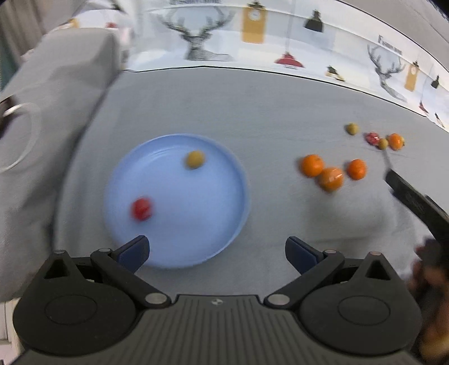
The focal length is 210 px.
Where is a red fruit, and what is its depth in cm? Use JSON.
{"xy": [142, 208], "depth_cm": 25.9}
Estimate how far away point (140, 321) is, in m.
0.047
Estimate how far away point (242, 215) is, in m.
0.267
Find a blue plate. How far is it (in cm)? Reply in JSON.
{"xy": [224, 180], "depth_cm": 30.3}
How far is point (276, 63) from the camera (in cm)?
46.1
